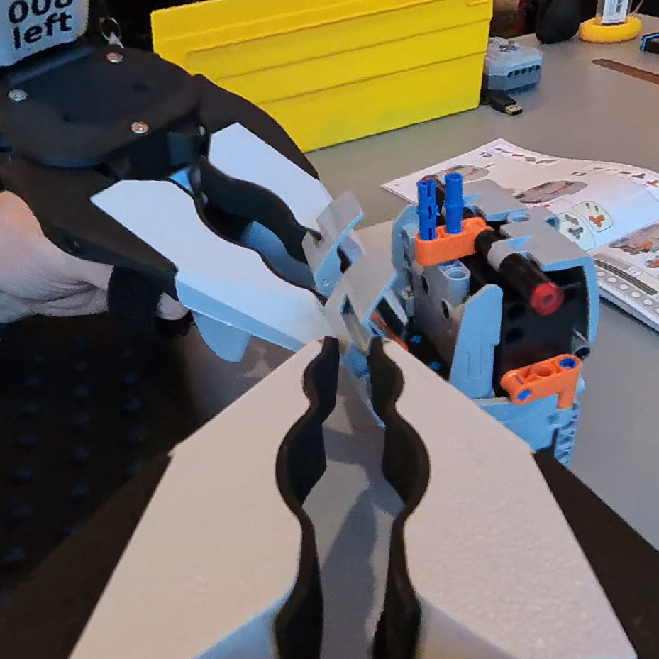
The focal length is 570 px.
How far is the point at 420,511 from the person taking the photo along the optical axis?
0.266 feet

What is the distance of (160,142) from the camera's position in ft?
0.720

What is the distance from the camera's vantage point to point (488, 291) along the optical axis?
0.492 feet

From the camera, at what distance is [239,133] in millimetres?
225

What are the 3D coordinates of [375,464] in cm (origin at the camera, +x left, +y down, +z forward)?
(-2.1, 6.2, 24.6)

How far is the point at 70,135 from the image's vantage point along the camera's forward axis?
0.678 ft

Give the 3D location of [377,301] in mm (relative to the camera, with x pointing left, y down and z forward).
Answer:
(-13, -6, 151)

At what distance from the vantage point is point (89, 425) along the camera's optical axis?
26.5 centimetres

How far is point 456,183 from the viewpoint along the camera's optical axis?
155 millimetres

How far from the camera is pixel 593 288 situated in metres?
0.159

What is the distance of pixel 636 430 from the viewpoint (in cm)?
23.9
